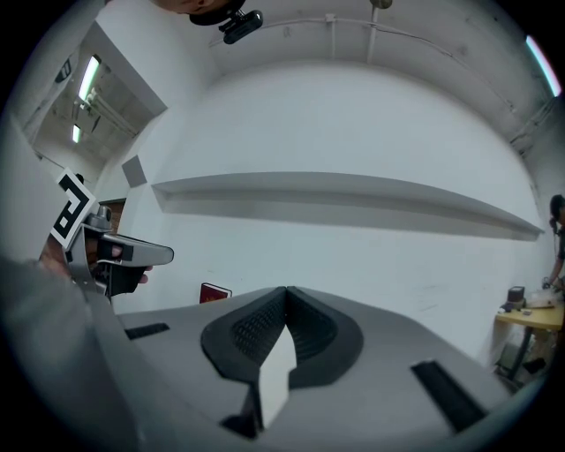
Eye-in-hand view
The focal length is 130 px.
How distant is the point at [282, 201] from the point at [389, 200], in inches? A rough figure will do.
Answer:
19 inches
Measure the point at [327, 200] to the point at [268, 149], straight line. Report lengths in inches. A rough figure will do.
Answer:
13 inches
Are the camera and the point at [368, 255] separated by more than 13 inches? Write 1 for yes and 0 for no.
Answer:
1
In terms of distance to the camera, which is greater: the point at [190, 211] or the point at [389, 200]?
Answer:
The point at [190, 211]
